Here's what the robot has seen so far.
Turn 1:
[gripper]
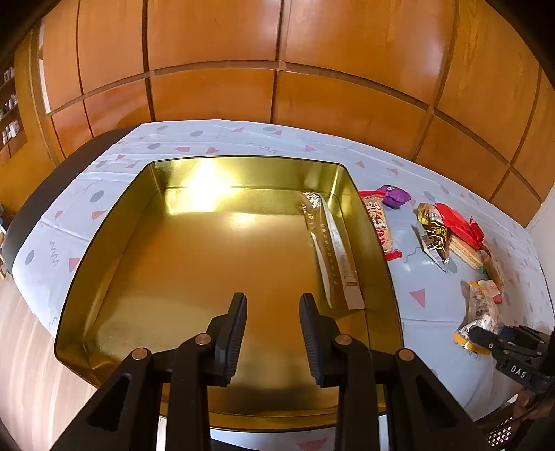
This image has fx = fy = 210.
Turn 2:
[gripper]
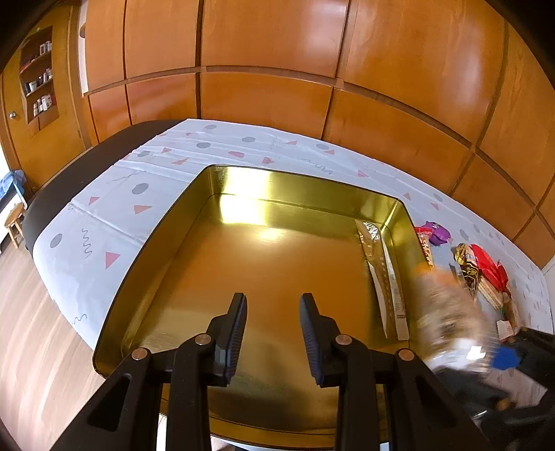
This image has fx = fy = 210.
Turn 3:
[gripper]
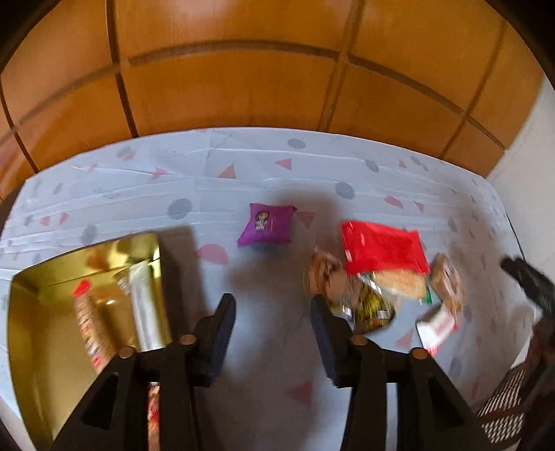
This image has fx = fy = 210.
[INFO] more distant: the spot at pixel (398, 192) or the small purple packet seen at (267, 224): The spot at pixel (398, 192)
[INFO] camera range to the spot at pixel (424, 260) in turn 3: 8.2 inches
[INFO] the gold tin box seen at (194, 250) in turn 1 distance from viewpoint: 8.7 inches
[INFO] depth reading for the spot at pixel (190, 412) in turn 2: 1.7 inches
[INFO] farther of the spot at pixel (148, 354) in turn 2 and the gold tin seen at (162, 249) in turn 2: The gold tin seen at (162, 249) in turn 2
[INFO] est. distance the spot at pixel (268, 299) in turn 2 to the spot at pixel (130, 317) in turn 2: 5.4 inches
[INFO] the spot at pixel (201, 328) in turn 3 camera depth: 3.3 inches
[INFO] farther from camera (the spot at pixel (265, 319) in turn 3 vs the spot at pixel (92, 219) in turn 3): The spot at pixel (92, 219) in turn 3
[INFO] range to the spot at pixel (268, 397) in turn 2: 5.5 inches
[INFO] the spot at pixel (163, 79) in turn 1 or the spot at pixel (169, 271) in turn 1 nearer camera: The spot at pixel (169, 271) in turn 1
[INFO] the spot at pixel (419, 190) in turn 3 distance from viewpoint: 12.7 inches
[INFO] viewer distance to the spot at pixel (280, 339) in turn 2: 7.0 inches
